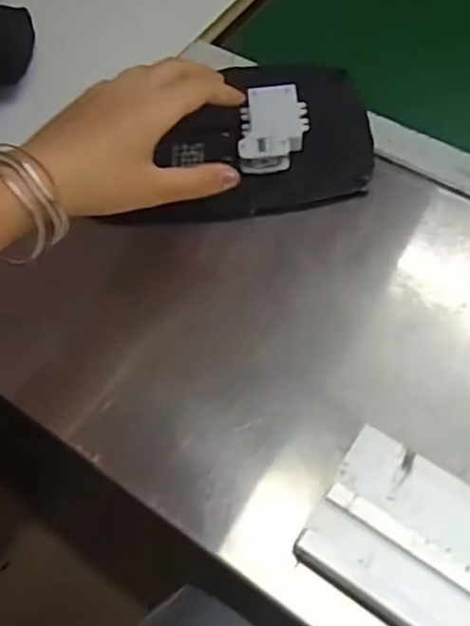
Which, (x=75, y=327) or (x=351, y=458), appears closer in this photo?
(x=351, y=458)

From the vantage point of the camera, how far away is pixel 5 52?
20.78 inches

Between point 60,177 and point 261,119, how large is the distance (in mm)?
180

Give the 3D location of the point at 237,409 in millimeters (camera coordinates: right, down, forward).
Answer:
(2, 88, 587)

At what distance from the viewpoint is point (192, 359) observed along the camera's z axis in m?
0.577

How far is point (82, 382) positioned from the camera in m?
0.532

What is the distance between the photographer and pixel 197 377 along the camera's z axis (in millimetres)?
580

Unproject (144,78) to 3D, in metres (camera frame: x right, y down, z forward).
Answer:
(-0.056, -0.146, 0.386)

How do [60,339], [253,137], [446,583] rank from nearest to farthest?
[446,583], [253,137], [60,339]

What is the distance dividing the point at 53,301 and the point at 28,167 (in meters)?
0.189

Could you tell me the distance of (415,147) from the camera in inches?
18.88

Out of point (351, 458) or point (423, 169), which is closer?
point (351, 458)

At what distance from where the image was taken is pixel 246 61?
52.5 cm

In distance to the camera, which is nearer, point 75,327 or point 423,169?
point 423,169

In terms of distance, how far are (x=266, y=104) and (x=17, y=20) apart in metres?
0.261

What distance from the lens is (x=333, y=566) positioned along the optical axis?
0.317m

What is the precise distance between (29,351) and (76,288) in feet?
0.202

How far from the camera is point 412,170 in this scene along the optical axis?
0.474 metres

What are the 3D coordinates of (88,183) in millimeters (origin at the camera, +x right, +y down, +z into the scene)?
(-82, -72, 349)

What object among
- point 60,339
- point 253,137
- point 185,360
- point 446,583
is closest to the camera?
point 446,583

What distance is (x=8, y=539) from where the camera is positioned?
1.021 meters

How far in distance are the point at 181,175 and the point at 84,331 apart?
0.198m
